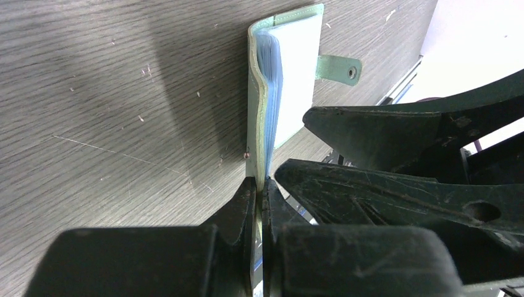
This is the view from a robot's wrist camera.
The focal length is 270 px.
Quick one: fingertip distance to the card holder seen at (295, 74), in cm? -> ~10.0 centimeters.
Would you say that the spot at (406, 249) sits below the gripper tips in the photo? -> Yes.
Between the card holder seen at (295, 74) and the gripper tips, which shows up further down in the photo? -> The gripper tips.
